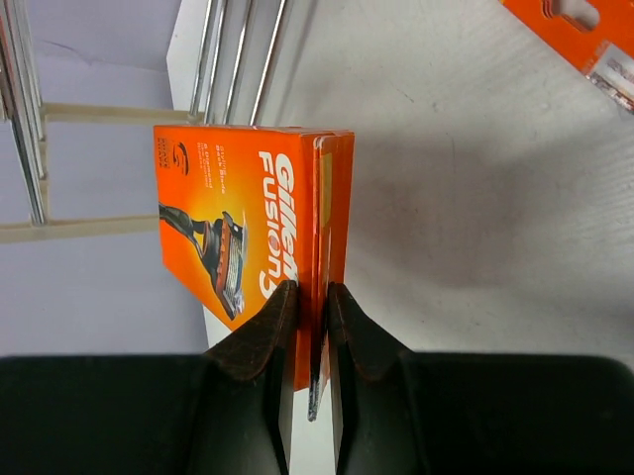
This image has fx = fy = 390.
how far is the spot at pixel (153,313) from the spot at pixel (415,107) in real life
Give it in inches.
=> 22.4
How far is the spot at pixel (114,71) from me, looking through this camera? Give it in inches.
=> 27.3
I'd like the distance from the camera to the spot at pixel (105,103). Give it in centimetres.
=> 67.2
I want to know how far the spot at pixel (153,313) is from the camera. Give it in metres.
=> 0.634
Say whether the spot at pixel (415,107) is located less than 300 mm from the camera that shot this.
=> Yes.
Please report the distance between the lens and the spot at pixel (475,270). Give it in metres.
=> 0.181
